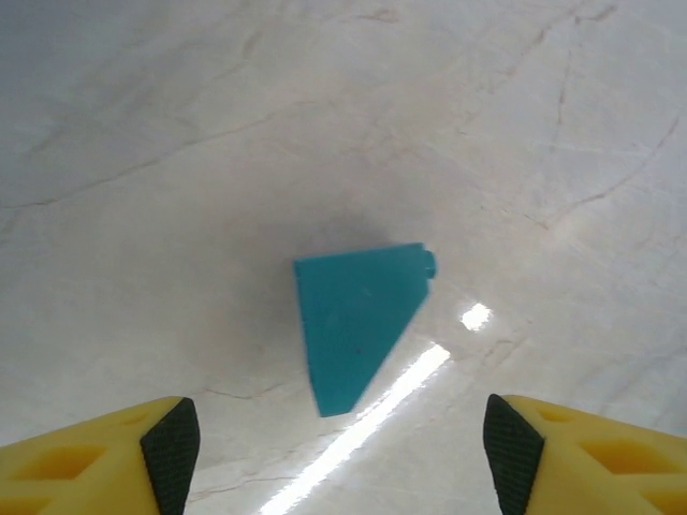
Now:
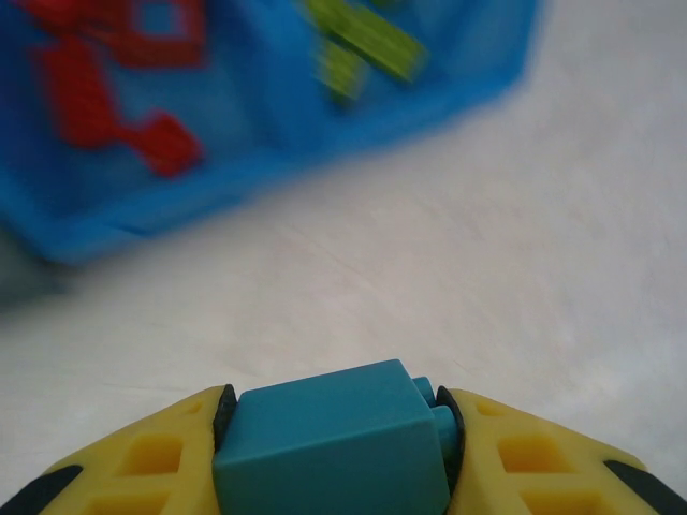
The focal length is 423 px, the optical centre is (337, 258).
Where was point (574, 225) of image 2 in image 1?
[398, 44]
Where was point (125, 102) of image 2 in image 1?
out of view
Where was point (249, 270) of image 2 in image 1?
out of view
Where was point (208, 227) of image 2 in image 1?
out of view
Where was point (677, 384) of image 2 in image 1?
[643, 285]
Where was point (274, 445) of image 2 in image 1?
on the gripper
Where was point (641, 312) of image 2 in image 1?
[561, 177]
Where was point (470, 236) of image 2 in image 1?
[179, 136]
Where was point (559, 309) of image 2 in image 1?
[403, 223]
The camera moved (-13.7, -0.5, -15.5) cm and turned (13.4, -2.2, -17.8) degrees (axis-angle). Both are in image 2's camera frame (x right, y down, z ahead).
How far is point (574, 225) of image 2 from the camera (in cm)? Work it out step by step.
Match in image 1: (398, 44)
Lens distortion: small
With the camera's turn undone = (398, 44) rotated by (-13.4, 2.2, 17.8) degrees = (453, 183)
Parallax in x = 453 - 574 = -121 px
Pixels from centre = 453 - 337 = 116 px
Depth = (focal length * move right - pixels from centre * move ahead) / parallax = (423 * (-13.7) - 116 * (-15.5)) / (-121) = (-5795.1 - (-1798)) / (-121) = -3997.1 / (-121) = 33.0 cm
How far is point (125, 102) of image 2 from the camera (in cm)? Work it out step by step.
Match in image 1: out of view, so can't triangulate
Depth: about 28.9 cm
